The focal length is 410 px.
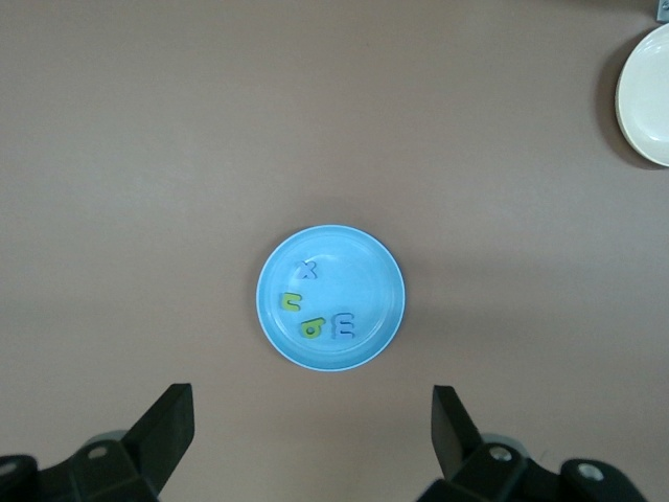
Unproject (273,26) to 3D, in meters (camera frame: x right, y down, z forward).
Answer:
(-0.086, -0.304, 0.534)

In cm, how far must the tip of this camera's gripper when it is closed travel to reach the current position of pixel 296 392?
43.8

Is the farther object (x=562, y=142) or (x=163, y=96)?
(x=562, y=142)

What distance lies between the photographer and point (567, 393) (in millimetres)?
611

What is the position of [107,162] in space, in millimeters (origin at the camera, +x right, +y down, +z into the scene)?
(-306, -123, 533)

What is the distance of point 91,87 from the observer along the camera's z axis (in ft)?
1.717

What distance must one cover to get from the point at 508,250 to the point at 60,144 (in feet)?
2.065

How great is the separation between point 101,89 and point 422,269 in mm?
493

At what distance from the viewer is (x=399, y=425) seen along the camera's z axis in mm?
594

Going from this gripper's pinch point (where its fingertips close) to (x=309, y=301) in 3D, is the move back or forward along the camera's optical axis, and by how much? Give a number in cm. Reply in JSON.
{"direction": "forward", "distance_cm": 39.9}

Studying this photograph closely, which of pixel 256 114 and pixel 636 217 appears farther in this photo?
pixel 636 217

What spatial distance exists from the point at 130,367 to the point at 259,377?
17.9 centimetres

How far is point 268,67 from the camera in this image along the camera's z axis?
0.538 m

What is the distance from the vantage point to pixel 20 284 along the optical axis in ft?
1.764

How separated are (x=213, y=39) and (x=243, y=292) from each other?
1.112ft

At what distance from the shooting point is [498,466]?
99 millimetres

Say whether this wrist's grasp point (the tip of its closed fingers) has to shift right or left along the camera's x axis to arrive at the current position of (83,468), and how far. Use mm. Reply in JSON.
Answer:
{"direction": "left", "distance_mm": 52}

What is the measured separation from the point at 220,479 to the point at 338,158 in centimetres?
48.8

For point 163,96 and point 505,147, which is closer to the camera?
point 163,96

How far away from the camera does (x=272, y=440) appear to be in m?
0.582

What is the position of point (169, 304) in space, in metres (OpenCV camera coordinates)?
(-0.231, 0.068, 0.555)

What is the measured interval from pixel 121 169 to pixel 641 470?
89.4cm

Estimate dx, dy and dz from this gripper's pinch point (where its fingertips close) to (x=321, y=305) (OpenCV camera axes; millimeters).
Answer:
(-12, 8, 401)

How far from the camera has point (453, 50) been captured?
55.5cm

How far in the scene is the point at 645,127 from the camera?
1.882ft
